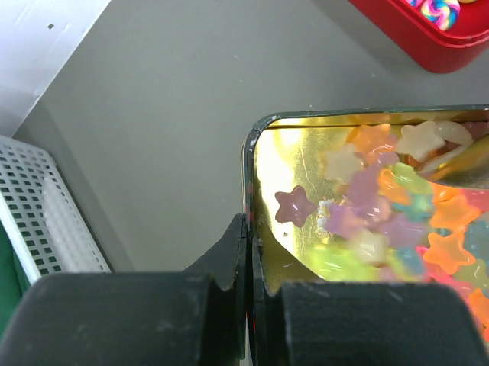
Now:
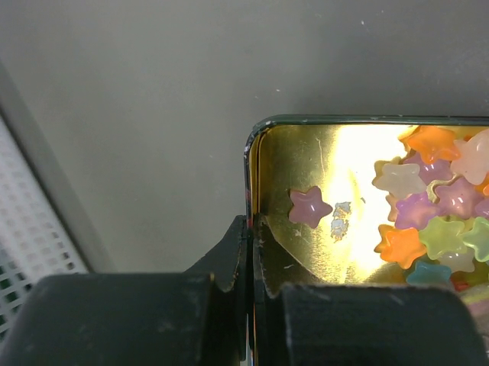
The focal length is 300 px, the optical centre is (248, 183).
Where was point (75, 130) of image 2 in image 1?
[123, 194]
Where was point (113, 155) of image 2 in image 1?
[151, 209]
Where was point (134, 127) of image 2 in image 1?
[167, 187]
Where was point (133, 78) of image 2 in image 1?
[166, 154]
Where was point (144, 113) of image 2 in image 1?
[174, 177]
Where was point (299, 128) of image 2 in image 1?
moved
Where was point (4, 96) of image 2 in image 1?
[71, 175]
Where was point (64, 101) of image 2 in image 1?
[116, 174]
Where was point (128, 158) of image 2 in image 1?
[163, 210]
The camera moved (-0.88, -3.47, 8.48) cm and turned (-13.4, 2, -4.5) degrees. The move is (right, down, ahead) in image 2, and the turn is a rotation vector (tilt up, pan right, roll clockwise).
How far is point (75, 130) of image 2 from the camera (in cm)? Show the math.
In image 1: (123, 194)
Lens distortion: small
Without the rotation = (123, 194) rotated by (13.4, -2, 4.5) degrees = (110, 112)
Parallax in x = 110 − 75 = 35 px
Pixels from centre = 110 − 248 = -138 px
Depth = (focal length × move right − pixels from centre × move ahead) ÷ parallax = (300 × (-0.88) − (-138) × 8.48) ÷ 35 = (-264 − (-1170.24)) ÷ 35 = 906.24 ÷ 35 = 25.9 cm
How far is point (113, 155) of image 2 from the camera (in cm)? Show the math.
In image 1: (151, 209)
Lens distortion: small
Without the rotation = (151, 209) rotated by (13.4, -2, 4.5) degrees = (139, 130)
Parallax in x = 139 − 113 = 26 px
Pixels from centre = 139 − 248 = -109 px
Depth = (focal length × move right − pixels from centre × move ahead) ÷ parallax = (300 × (-0.88) − (-109) × 8.48) ÷ 26 = (-264 − (-924.32)) ÷ 26 = 660.32 ÷ 26 = 25.4 cm
